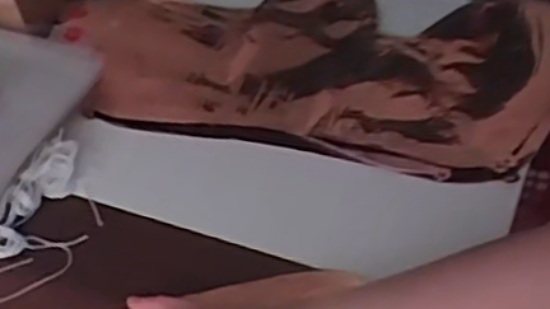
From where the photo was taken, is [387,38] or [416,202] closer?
[416,202]

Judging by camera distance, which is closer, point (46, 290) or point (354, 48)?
point (46, 290)

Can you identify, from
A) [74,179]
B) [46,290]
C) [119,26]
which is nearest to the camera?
[46,290]

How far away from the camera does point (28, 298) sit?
22.27 inches

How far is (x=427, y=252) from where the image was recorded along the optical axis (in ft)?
2.299

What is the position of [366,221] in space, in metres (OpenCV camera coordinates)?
(0.075, 0.056, 0.679)

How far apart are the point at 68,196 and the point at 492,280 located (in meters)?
0.328

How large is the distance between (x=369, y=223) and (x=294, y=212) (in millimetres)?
64

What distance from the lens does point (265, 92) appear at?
0.709 metres

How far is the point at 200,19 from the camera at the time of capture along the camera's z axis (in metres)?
0.795

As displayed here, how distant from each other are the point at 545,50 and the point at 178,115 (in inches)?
12.90

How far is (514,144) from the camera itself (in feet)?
2.193

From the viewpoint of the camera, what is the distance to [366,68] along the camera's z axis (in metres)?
0.744

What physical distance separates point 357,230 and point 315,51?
0.177 metres

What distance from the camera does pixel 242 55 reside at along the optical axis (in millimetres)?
738

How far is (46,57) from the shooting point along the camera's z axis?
2.256 feet

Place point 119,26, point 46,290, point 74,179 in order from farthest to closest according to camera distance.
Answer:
point 119,26
point 74,179
point 46,290

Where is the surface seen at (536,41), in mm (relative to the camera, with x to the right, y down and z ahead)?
(232, -101, 736)

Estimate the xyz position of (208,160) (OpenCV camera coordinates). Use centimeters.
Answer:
(-5.5, 0.5, 66.6)

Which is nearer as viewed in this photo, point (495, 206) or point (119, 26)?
point (495, 206)

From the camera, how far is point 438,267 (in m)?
0.500

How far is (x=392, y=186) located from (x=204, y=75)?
191 mm

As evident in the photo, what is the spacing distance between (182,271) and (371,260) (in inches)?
7.53
